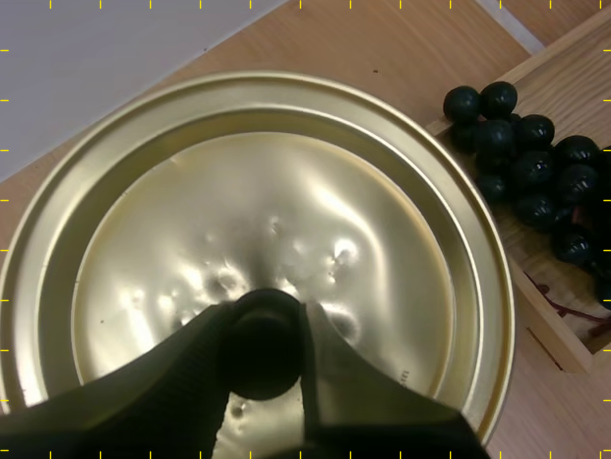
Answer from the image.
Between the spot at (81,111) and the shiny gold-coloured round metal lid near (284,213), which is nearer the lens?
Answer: shiny gold-coloured round metal lid near (284,213)
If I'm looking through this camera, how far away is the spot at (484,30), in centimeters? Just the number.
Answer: 27.1
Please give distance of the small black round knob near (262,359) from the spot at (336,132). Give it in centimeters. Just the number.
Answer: 9.1
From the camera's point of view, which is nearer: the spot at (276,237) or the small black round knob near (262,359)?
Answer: small black round knob near (262,359)
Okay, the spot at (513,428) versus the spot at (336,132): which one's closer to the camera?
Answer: spot at (336,132)
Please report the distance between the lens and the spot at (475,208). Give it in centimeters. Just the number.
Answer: 14.7
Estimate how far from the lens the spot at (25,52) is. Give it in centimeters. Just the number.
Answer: 29.3
